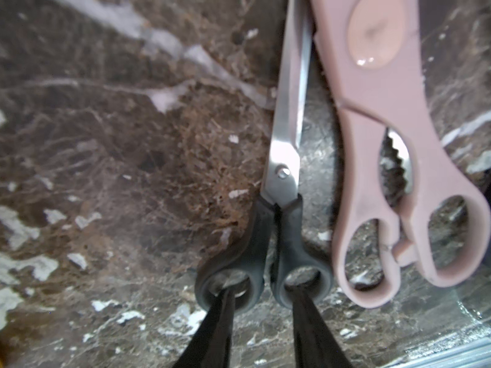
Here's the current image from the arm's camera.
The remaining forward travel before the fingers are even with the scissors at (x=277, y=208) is 0.6 centimeters.
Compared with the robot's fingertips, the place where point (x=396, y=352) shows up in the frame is lower.
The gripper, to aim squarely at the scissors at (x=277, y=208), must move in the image up.
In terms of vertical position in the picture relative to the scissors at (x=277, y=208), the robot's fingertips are further down.
